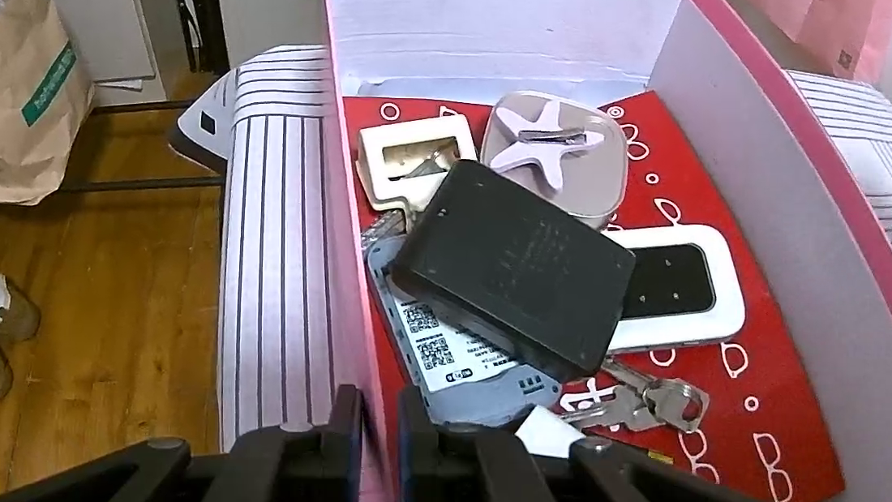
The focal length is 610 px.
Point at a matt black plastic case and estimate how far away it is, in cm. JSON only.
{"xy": [516, 265], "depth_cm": 23.7}
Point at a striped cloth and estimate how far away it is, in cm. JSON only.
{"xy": [277, 245], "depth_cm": 29.1}
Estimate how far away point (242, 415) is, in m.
0.243
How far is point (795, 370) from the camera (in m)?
0.228
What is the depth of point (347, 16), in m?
0.294
